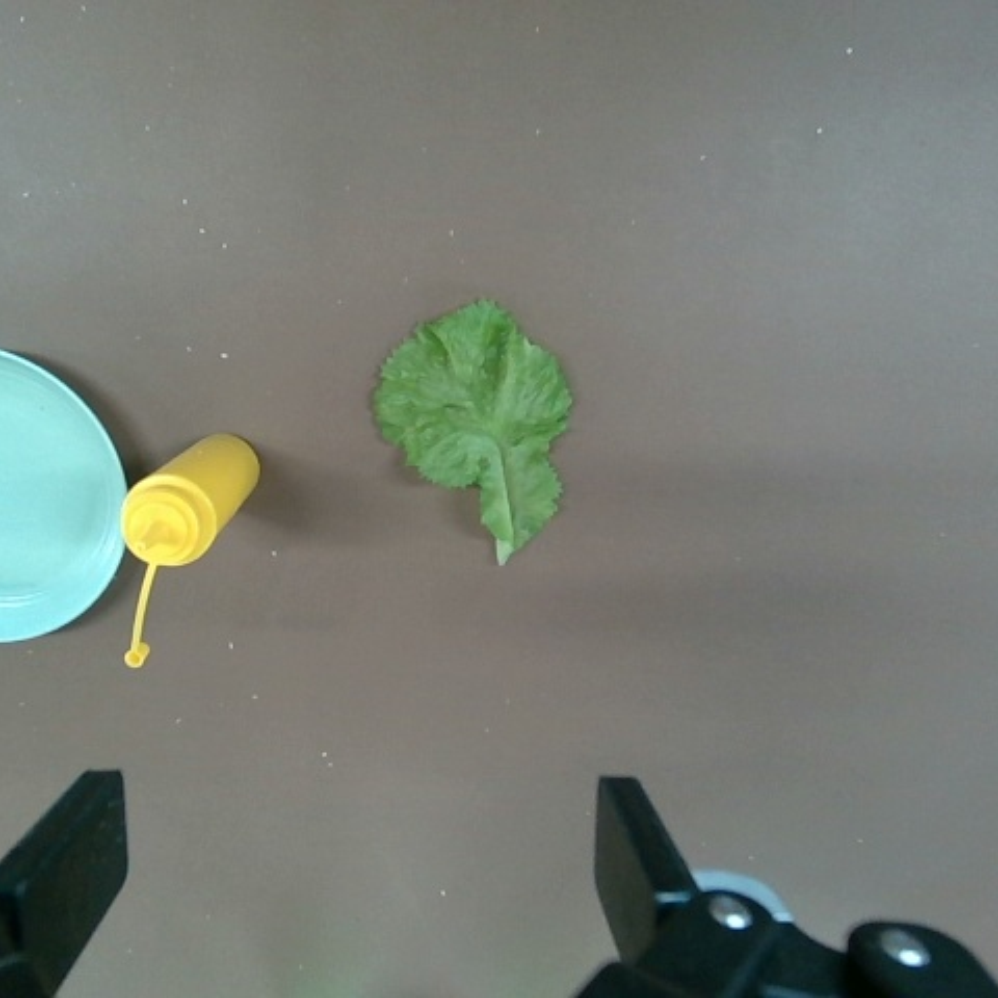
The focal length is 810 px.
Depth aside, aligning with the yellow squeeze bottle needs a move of 10 cm to the left and 3 cm up.
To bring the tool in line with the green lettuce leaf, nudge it right.
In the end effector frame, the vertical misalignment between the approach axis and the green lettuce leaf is 8 cm up.
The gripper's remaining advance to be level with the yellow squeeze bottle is 23 cm.
